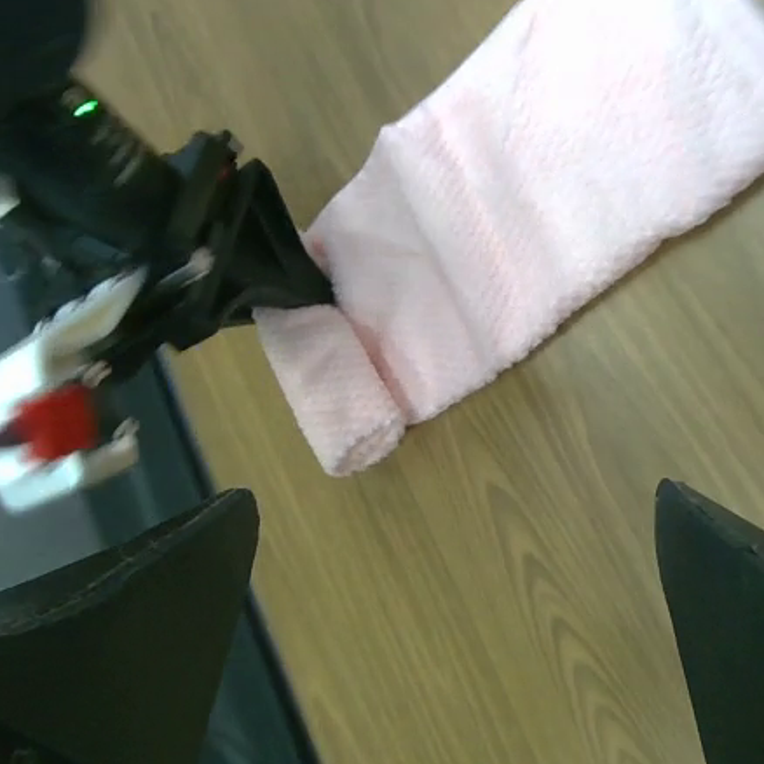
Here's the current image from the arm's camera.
Whether the pink towel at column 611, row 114 is to the gripper's right.

yep

I need the approach-axis distance from the fingertips to the pink towel.

~0.166 metres

